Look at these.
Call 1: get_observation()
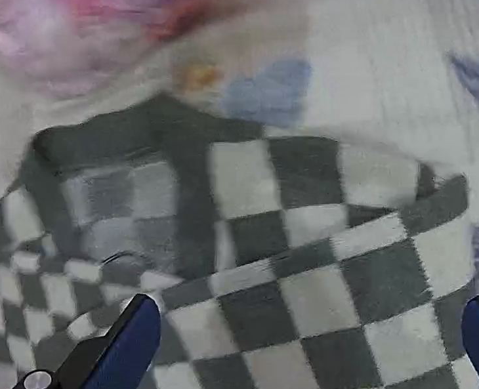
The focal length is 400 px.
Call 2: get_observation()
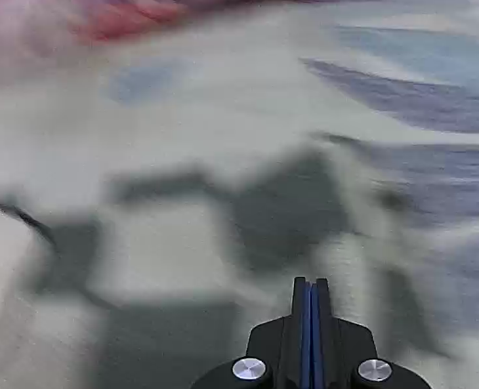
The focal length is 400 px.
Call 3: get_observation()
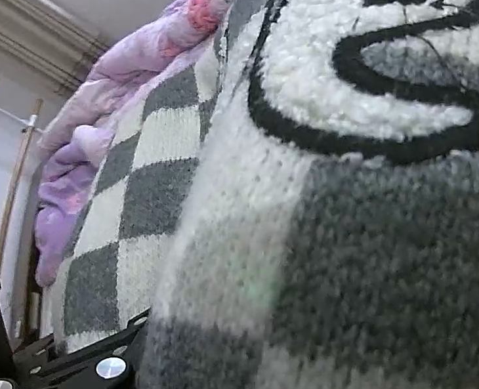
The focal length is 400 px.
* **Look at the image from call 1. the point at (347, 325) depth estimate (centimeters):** 26
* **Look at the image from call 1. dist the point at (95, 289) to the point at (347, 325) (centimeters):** 23
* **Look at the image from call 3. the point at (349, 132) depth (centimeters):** 6
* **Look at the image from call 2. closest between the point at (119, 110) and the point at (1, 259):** point at (1, 259)
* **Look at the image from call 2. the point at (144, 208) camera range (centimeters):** 19
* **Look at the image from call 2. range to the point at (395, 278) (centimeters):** 14
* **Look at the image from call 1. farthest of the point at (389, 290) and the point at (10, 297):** point at (10, 297)
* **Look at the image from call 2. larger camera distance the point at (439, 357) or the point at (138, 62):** point at (138, 62)
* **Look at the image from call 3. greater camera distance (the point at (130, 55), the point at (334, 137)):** point at (130, 55)
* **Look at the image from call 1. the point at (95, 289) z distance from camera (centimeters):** 35
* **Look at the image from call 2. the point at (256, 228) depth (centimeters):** 17
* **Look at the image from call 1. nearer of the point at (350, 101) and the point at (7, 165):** point at (350, 101)
